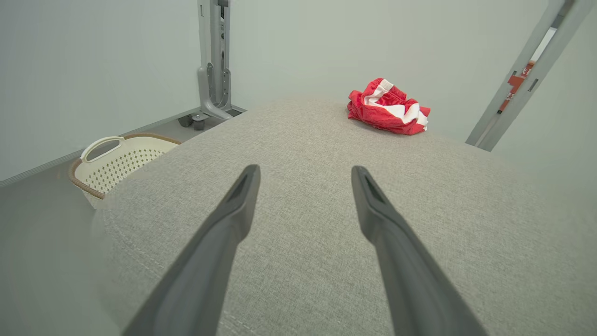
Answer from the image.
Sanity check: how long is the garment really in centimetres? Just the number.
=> 16.3
